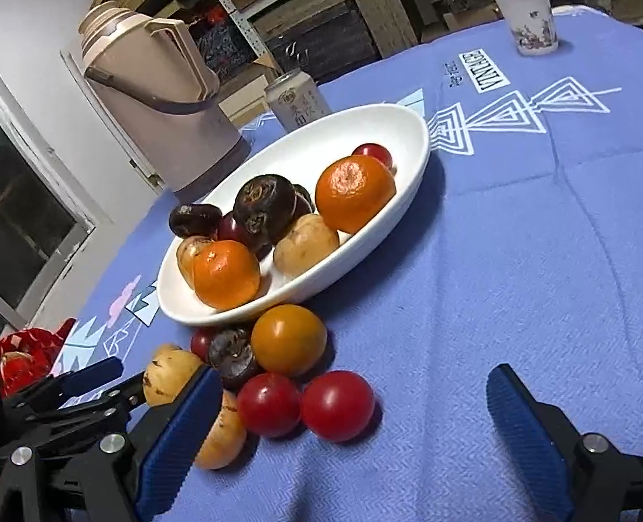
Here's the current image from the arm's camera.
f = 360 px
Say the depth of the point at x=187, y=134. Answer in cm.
around 50.1 centimeters
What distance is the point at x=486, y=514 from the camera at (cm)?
around 9.2 centimeters
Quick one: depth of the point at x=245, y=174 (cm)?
around 38.7 centimeters
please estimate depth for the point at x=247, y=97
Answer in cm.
around 136.6 centimeters
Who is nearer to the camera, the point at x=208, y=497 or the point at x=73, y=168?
the point at x=208, y=497
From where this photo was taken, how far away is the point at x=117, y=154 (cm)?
around 140.8 centimeters
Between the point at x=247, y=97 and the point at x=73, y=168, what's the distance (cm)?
around 80.9 centimeters
